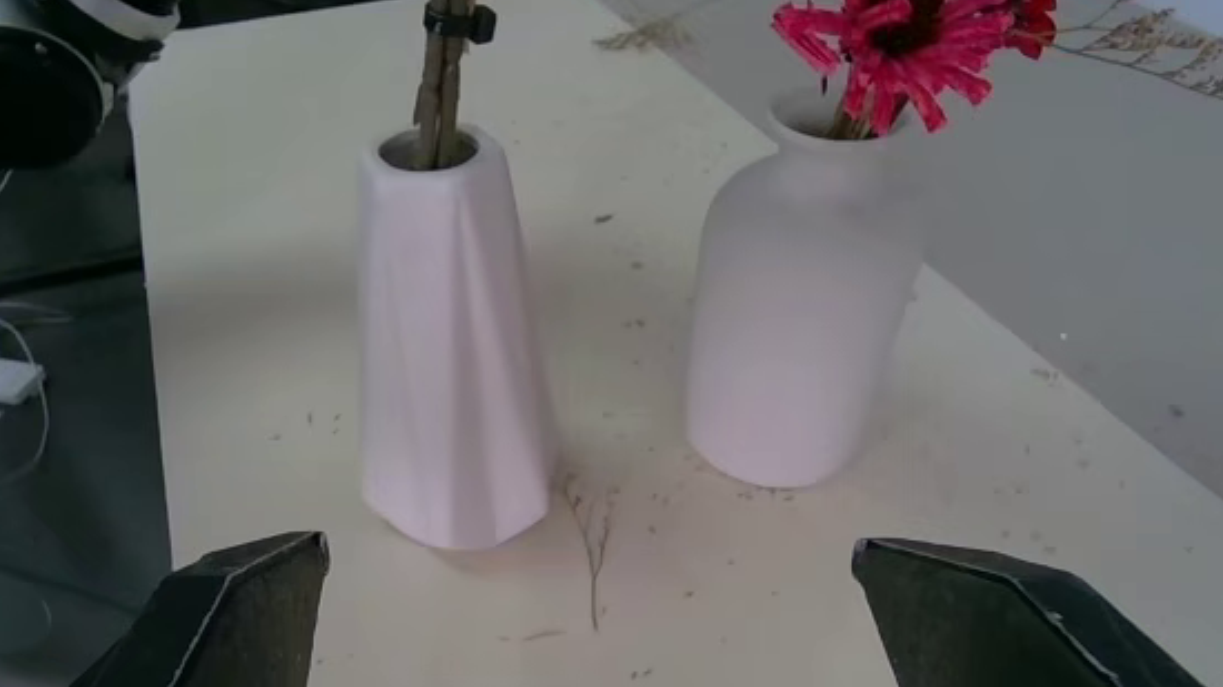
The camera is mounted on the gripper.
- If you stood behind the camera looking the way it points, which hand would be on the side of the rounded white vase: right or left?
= right
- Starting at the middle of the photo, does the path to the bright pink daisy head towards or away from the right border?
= towards
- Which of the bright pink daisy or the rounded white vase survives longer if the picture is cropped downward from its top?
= the rounded white vase
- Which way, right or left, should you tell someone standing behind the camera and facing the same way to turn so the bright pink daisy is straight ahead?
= right
